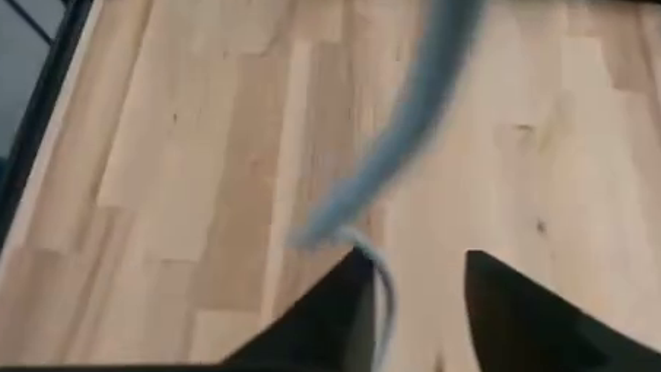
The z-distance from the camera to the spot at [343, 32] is 18 inches.
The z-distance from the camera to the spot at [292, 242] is 14 inches.
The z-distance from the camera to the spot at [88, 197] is 15 inches.
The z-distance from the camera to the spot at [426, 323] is 13 inches.
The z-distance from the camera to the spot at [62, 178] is 15 inches.
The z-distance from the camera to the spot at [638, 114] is 16 inches.
